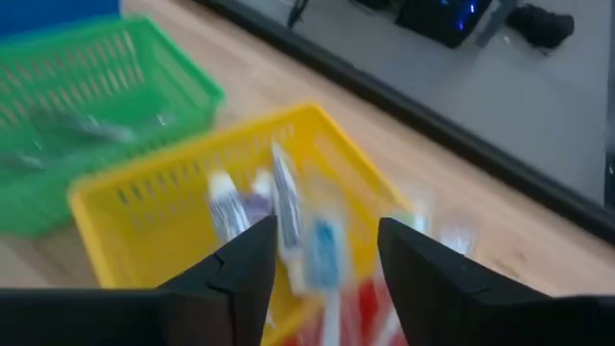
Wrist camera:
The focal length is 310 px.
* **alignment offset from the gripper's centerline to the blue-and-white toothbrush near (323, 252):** 0.3 cm to the left, 2.3 cm down
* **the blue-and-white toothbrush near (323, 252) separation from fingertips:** 2.9 cm
